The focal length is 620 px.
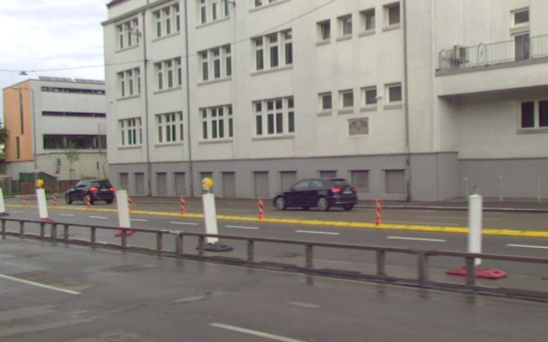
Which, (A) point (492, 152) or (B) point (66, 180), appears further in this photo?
(B) point (66, 180)

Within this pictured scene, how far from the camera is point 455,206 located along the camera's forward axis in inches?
1112

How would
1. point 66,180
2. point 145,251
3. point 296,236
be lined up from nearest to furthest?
point 145,251, point 296,236, point 66,180

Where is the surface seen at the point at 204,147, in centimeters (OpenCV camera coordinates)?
(-463, -152, 4228)

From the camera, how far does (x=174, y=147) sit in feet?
148

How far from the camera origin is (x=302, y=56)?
34.6 metres

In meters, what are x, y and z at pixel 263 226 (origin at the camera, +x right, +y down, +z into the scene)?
(-0.33, 1.74, 19.98)

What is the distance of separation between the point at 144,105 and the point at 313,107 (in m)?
18.2

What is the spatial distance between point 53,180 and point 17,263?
65217 millimetres

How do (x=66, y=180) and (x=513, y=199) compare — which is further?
(x=66, y=180)

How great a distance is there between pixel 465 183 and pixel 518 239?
16195 mm

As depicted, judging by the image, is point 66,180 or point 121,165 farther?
point 66,180

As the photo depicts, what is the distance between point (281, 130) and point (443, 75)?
35.5ft

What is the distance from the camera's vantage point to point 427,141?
28.4 metres

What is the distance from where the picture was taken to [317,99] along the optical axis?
33.8 meters

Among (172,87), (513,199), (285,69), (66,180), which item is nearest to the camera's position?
(513,199)

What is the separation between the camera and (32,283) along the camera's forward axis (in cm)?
1073

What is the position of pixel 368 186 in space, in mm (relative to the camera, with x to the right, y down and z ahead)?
(4775, 783, 31250)

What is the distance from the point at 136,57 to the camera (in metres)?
48.5

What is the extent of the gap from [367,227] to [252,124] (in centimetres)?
1965

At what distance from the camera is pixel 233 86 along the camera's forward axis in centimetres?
3931

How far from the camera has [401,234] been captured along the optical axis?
50.9 feet

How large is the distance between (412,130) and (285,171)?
9.26 m
